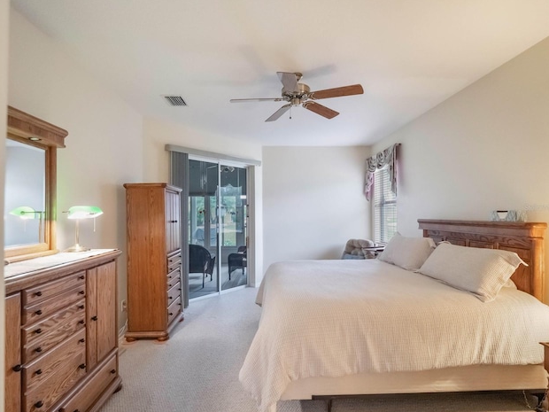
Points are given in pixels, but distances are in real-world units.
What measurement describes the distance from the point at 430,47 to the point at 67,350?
3224mm

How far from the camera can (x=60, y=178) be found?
2.16 meters

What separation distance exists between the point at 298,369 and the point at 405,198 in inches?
128

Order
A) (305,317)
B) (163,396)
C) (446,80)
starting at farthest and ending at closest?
1. (446,80)
2. (163,396)
3. (305,317)

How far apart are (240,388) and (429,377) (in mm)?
1388

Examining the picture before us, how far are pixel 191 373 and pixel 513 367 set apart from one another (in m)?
2.44

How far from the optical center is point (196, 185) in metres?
4.36

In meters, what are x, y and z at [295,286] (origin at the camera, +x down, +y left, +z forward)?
(0.66, -0.17, 2.17)

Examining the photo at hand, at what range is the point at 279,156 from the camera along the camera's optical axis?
520 centimetres

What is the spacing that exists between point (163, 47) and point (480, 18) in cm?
227

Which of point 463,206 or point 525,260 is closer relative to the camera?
point 525,260

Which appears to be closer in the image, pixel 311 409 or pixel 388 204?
pixel 311 409

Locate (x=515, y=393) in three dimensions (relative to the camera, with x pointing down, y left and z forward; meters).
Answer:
(1.38, -1.78, 1.94)

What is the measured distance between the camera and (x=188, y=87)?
2.74 meters

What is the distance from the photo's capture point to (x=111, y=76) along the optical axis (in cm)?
256

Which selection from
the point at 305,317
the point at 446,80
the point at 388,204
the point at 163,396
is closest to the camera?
the point at 305,317

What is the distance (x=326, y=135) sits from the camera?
14.6 feet

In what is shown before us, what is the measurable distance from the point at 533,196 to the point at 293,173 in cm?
357

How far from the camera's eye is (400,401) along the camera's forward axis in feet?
6.42

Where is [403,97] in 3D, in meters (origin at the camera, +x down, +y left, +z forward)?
(-1.23, -1.46, 3.00)

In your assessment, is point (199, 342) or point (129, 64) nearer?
point (129, 64)

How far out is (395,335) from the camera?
66.0 inches

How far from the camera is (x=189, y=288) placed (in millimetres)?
4465
